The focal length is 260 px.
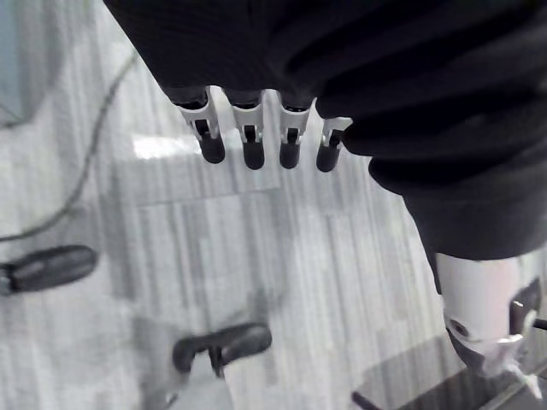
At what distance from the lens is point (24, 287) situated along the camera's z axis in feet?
1.457

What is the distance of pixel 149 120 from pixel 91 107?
0.105 m

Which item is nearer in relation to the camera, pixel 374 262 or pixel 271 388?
pixel 271 388

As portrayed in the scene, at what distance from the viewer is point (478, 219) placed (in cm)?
6.7

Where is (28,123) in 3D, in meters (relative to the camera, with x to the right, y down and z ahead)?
(-0.474, -0.168, 0.479)

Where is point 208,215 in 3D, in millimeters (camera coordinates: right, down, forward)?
(-169, 7, 601)

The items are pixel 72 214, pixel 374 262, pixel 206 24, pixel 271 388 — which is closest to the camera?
pixel 206 24

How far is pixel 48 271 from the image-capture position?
45.9cm

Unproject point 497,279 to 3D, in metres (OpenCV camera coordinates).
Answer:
(0.089, 0.028, 0.106)

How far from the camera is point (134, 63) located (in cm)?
55.0

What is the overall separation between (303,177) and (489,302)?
59.8cm

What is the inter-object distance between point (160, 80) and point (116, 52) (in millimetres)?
613

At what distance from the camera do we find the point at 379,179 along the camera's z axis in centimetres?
9.0

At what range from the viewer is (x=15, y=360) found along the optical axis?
45.3 cm

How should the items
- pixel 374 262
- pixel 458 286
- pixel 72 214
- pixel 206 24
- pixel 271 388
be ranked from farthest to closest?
pixel 374 262
pixel 271 388
pixel 72 214
pixel 458 286
pixel 206 24

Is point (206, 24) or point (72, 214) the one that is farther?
point (72, 214)

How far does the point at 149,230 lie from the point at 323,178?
0.458 metres

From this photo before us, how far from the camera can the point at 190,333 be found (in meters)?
0.576

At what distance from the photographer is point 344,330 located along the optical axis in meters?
0.736

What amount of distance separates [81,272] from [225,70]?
0.572 m

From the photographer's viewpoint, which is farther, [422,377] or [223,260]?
[422,377]

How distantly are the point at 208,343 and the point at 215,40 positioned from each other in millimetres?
599

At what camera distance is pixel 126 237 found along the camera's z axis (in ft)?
1.760
